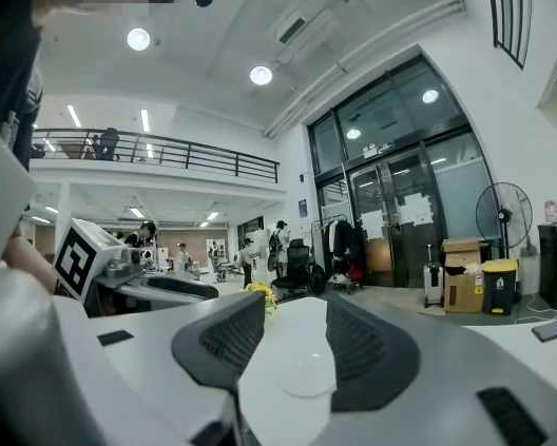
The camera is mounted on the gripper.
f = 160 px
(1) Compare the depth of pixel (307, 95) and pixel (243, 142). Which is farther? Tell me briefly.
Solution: Measured from the camera, the farther of pixel (307, 95) and pixel (243, 142) is pixel (243, 142).
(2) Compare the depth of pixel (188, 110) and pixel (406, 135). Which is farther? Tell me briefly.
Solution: Measured from the camera, the farther of pixel (188, 110) and pixel (406, 135) is pixel (188, 110).
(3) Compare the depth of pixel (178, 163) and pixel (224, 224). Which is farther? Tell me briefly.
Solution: Measured from the camera, the farther of pixel (178, 163) and pixel (224, 224) is pixel (224, 224).
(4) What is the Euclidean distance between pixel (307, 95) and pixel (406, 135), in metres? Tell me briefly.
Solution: The real-world distance between pixel (307, 95) and pixel (406, 135) is approximately 2.69 metres.
